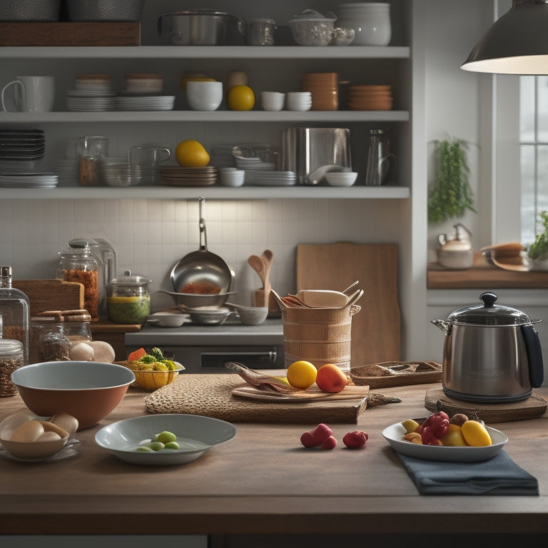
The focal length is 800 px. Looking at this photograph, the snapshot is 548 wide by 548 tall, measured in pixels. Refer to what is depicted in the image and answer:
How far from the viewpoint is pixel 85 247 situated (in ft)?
13.0

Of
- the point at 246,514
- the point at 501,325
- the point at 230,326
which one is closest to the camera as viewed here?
the point at 246,514

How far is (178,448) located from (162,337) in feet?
6.64

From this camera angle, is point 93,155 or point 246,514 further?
point 93,155

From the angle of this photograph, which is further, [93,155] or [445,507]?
[93,155]

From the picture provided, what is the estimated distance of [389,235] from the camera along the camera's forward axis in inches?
167

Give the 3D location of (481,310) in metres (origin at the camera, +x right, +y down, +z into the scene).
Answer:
(0.50, 0.09, 1.94)

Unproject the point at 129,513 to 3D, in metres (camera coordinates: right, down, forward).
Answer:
(-0.24, 0.40, 1.35)

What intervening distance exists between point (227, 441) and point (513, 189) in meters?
2.79

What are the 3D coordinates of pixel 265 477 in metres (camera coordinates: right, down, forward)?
(-0.02, 0.38, 1.51)

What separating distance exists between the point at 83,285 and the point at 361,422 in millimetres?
2155

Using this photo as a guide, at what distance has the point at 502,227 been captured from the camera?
4.01m

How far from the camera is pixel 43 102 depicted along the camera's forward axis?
3.88 m

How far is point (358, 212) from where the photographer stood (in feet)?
13.9

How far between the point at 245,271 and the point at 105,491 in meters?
2.82

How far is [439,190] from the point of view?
12.8 feet

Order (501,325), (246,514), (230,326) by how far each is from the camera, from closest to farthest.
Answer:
(246,514) → (501,325) → (230,326)

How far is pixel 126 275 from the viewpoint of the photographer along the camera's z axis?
13.1ft

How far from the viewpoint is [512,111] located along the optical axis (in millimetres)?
3943

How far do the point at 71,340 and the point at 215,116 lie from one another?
1.76 metres

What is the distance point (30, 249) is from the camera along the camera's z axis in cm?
421

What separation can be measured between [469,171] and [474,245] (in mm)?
373
